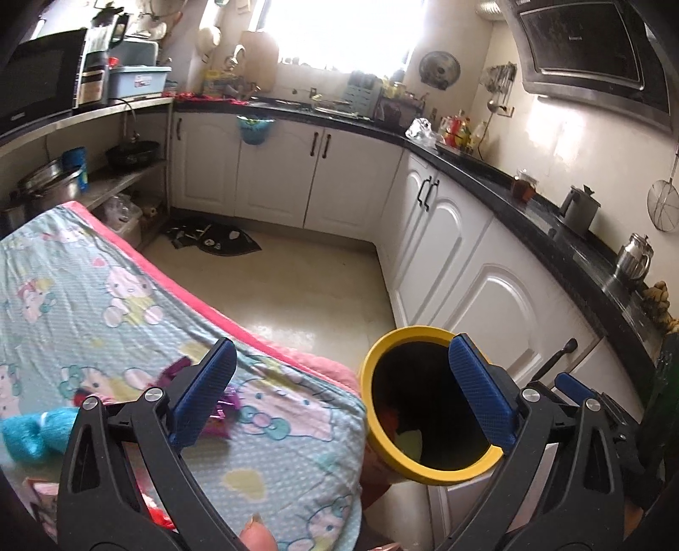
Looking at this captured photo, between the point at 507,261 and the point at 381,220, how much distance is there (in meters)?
1.002

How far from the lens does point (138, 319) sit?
0.236 m

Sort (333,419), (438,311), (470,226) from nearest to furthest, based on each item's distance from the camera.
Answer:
(333,419)
(470,226)
(438,311)

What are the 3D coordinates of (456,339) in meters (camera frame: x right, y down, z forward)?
(0.050, 0.030, 0.101)

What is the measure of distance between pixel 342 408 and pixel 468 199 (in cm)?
64.2

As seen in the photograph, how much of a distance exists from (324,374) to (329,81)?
5.853 feet

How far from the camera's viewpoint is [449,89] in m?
1.395

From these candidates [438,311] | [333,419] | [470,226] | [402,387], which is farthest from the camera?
[438,311]

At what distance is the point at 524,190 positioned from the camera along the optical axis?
0.616 m

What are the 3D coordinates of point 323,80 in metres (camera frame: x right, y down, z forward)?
(-0.106, -1.264, 1.405)

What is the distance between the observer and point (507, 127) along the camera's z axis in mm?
1114

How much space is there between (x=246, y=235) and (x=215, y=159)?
473mm

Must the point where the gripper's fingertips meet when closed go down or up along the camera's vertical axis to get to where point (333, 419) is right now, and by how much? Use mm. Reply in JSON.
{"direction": "down", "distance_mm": 109}

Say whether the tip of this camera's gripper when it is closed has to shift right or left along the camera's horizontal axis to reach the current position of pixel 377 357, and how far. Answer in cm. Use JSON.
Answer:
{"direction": "right", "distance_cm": 5.6}

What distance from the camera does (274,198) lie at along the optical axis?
1348mm

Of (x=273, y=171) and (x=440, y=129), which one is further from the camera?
(x=440, y=129)

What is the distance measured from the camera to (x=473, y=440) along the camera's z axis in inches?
13.46

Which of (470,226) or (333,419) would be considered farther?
(470,226)

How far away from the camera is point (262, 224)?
56.81 inches

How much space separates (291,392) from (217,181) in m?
1.341

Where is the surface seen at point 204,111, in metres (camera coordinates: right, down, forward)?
(-0.682, -0.805, 1.019)

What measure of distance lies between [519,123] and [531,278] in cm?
120.4

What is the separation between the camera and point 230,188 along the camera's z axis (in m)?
1.292

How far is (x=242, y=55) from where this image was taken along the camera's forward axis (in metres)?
1.131

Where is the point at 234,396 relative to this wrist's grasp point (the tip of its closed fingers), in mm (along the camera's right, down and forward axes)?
(-97, 83, 78)

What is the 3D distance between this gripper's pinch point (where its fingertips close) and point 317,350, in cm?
88.2

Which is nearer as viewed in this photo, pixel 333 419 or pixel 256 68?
pixel 333 419
